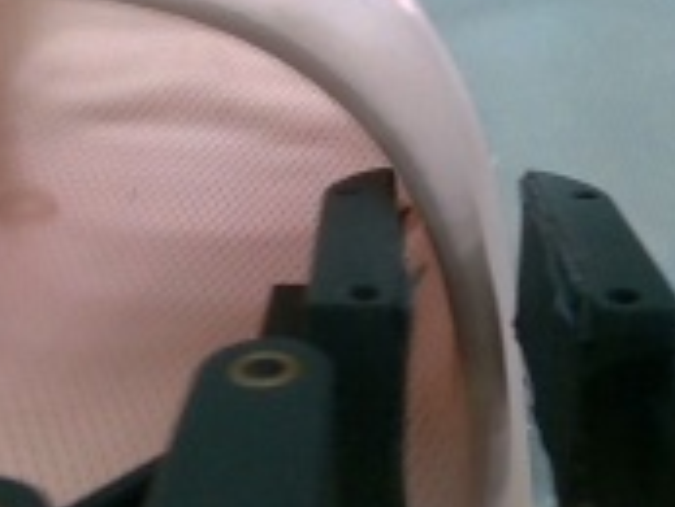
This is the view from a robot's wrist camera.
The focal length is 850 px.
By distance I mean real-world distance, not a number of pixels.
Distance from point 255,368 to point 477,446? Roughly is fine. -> 4 cm
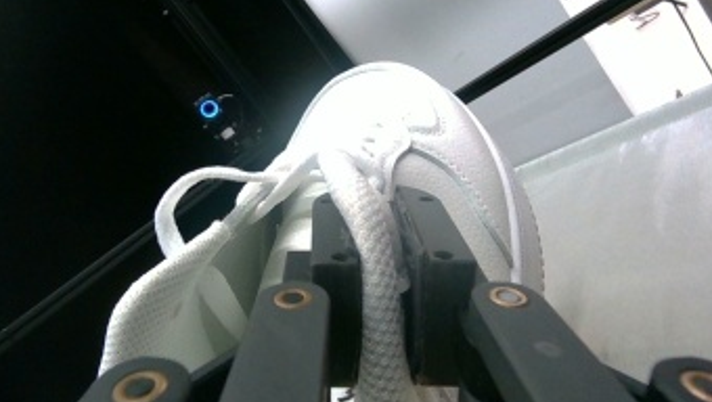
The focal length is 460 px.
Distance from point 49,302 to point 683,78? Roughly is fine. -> 267 cm
